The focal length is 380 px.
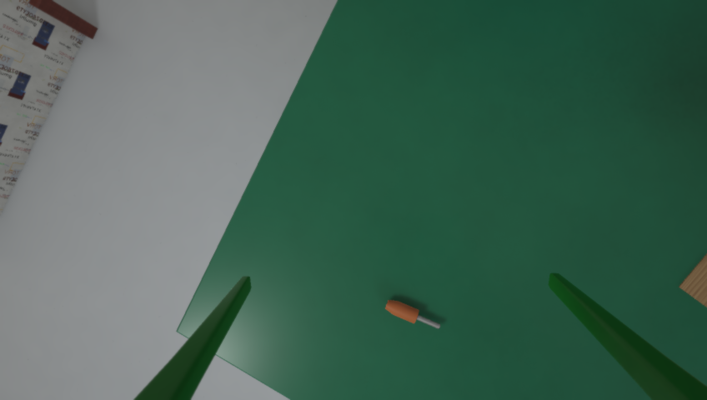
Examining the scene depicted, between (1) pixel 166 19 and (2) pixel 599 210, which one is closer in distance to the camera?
(2) pixel 599 210

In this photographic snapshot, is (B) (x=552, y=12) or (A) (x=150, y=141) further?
(A) (x=150, y=141)

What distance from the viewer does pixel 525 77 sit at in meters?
0.279

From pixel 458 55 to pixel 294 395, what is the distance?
11.40 inches

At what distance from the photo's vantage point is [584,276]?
26.7 cm

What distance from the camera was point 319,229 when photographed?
11.60 inches

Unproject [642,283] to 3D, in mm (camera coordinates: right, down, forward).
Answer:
(201, 58, 262)

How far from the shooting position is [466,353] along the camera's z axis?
0.904ft

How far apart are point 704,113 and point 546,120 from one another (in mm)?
104

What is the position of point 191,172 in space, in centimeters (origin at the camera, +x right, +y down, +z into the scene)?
(-52.6, -9.1, 122.4)

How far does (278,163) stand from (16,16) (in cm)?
130.4

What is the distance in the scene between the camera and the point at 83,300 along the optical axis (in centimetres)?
125.5

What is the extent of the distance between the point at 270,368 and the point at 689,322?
11.82 inches

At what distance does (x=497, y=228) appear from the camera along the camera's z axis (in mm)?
277

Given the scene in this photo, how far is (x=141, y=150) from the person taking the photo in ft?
4.106

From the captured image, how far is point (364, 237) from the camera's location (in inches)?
11.40
